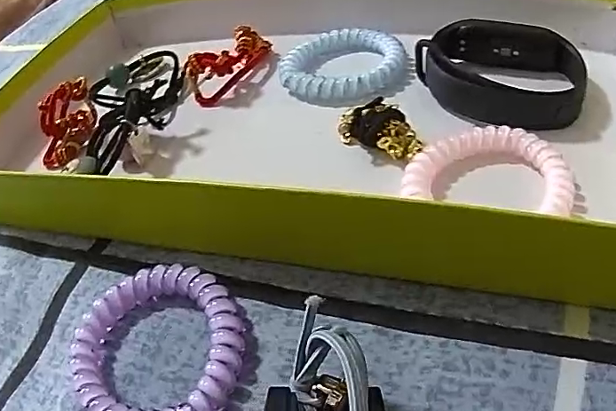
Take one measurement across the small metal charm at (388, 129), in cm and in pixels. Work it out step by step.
True size ≈ 2.7 cm
Endpoints: (343, 114), (421, 140)
Size in pixels = sqrt((421 - 343)^2 + (140 - 114)^2) = 82 px
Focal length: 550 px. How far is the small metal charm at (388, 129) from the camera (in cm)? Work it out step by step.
Distance = focal length * true size / size in pixels = 550 * 2.7 / 82 = 18.1 cm
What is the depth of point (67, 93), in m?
0.209
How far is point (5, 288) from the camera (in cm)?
17.6
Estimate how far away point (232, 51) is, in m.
0.254
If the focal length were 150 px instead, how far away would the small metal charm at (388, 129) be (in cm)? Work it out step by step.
Distance = focal length * true size / size in pixels = 150 * 2.7 / 82 = 4.9 cm
